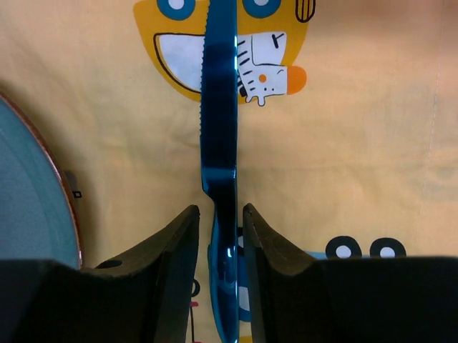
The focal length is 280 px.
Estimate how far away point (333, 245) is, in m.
0.150
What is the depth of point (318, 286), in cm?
3.2
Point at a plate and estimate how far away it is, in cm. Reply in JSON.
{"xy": [39, 223], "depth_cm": 16.6}
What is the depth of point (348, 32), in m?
0.129
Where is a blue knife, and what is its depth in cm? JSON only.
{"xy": [218, 91], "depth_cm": 14.1}
